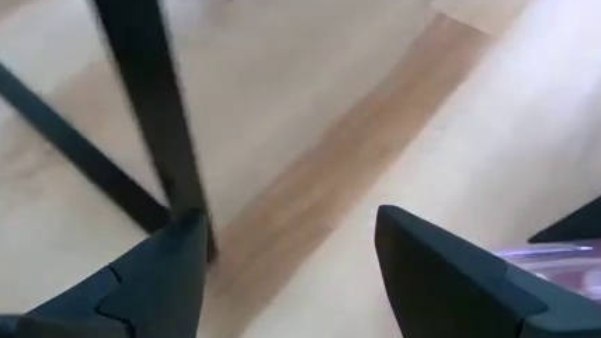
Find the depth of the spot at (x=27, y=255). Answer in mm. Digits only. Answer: 144
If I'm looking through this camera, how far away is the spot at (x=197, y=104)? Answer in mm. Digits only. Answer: 185
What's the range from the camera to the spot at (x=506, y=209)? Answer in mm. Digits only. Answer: 167
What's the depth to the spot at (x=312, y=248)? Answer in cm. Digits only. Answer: 15.4
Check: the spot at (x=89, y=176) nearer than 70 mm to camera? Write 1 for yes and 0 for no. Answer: 0
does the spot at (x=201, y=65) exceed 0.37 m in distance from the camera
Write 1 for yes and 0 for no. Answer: 0
